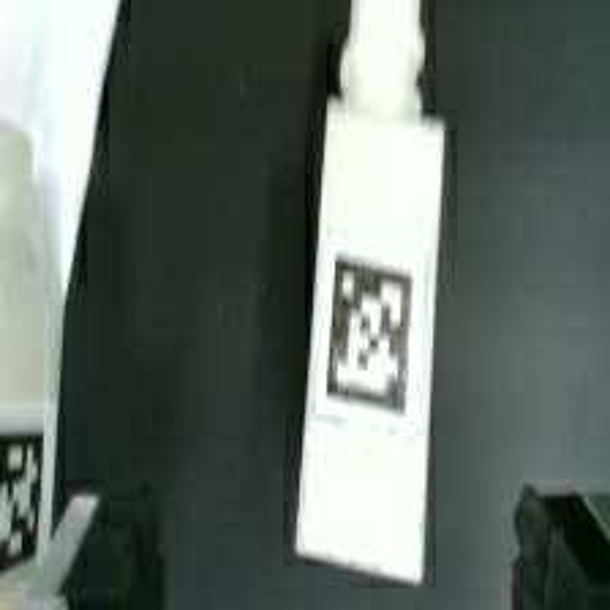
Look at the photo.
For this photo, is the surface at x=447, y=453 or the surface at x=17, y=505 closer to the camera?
surface at x=17, y=505

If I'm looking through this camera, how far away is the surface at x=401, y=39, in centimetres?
11.9

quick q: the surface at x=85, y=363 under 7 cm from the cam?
no

